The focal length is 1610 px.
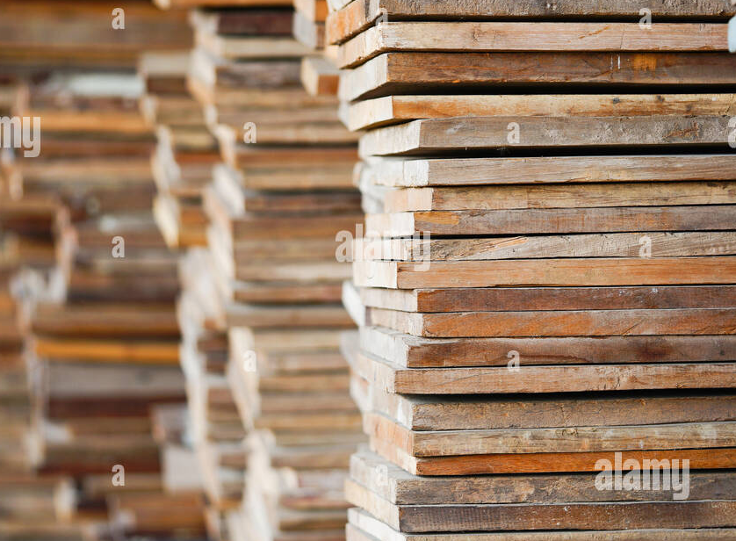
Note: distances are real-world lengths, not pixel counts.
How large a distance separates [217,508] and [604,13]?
4.19 metres

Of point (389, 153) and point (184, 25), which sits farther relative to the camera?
point (184, 25)

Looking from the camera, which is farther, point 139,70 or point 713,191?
point 139,70

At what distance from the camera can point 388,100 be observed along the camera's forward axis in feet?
12.7

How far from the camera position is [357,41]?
4015 millimetres

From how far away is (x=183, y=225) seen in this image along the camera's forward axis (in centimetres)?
676

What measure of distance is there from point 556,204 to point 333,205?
1998mm

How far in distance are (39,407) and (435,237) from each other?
5651 mm

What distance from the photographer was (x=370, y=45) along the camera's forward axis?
3.87m

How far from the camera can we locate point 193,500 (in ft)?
28.0

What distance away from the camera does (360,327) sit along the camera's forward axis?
4479mm

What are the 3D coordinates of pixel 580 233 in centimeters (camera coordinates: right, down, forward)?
(51, -9, 383)

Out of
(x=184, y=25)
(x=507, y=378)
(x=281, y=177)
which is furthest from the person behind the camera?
(x=184, y=25)

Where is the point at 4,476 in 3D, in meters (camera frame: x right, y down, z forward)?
(-2.38, 1.35, 10.56)

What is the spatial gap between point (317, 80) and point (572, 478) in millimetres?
1644

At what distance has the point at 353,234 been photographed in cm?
566

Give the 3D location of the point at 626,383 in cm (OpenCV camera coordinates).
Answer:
(61, 27, 380)

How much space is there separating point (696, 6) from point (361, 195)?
198 centimetres

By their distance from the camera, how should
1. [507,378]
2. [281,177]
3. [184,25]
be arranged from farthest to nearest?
[184,25]
[281,177]
[507,378]

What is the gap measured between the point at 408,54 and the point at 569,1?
405mm

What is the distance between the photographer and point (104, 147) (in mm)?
8192

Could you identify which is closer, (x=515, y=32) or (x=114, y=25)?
(x=515, y=32)

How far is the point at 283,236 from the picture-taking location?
5.79 metres
